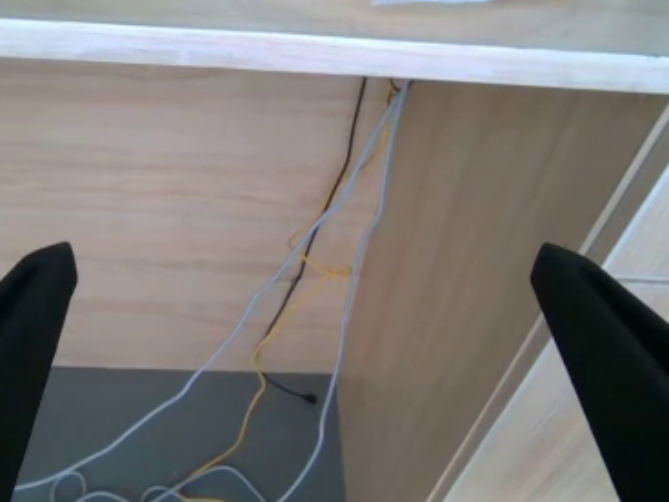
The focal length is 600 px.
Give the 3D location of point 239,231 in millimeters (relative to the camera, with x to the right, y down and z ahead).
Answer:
(-161, -30, 997)

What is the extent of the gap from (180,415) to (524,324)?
0.87 metres

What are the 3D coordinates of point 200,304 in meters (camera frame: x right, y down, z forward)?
(-0.251, 0.101, 1.107)

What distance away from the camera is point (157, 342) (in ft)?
3.83

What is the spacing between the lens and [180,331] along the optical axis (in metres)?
1.15

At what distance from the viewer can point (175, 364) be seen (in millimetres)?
1221

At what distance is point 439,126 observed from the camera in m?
0.70

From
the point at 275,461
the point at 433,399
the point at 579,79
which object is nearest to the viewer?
the point at 579,79

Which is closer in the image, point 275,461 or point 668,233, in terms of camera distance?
point 668,233

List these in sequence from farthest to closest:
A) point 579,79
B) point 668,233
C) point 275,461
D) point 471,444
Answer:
point 275,461 → point 471,444 → point 668,233 → point 579,79

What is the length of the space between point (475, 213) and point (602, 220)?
0.21 meters

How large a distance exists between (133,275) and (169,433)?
0.32m

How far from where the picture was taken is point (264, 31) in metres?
0.24

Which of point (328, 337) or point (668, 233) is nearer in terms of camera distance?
point (668, 233)

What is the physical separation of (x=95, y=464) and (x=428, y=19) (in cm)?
105.9

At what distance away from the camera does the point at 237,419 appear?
1.17m

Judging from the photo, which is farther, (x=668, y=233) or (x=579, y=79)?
(x=668, y=233)

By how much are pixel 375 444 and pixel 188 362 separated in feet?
1.59

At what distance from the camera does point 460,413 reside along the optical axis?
577mm

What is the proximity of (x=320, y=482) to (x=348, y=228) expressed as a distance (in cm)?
47.9

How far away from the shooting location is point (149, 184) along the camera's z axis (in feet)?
3.03

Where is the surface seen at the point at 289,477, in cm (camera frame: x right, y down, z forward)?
(-8.5, 42.2, 110.7)

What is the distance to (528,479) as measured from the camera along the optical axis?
1.955ft
